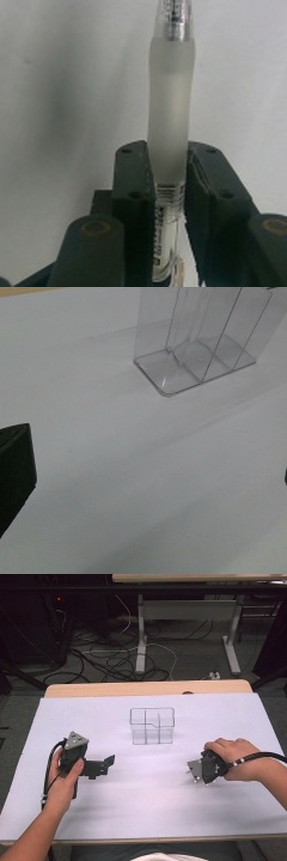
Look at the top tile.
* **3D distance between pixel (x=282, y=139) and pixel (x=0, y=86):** 5 inches
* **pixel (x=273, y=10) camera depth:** 6 inches
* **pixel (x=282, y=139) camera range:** 7 inches
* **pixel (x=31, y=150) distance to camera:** 5 inches
